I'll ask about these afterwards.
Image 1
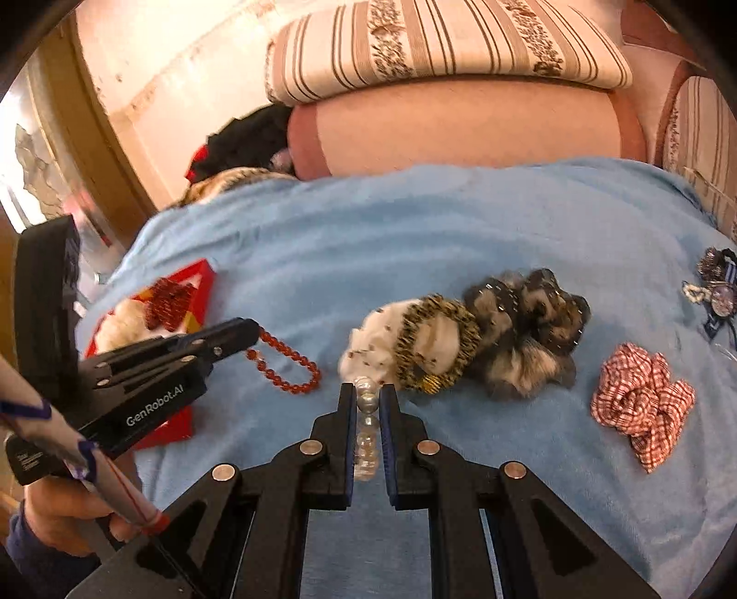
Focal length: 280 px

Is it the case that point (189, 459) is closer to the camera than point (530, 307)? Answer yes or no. no
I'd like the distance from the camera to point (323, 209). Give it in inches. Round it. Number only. 15
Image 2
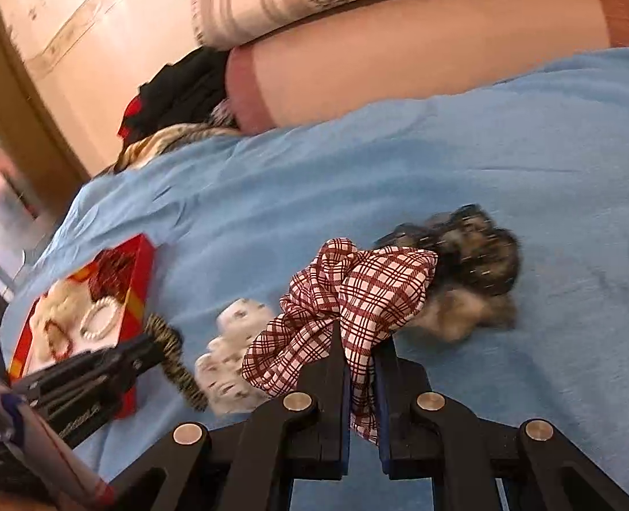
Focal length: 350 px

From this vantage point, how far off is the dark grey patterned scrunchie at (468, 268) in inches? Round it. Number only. 8
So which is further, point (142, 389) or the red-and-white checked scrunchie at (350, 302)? point (142, 389)
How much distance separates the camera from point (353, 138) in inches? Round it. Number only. 18
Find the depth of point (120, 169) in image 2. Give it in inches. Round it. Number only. 30
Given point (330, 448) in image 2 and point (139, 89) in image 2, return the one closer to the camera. point (330, 448) in image 2
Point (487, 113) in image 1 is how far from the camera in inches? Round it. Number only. 15
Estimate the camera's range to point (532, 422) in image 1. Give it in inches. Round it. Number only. 6
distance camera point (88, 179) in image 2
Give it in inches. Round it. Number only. 46
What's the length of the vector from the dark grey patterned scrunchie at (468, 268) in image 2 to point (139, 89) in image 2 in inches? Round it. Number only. 40
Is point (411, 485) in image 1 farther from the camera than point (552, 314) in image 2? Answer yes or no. no
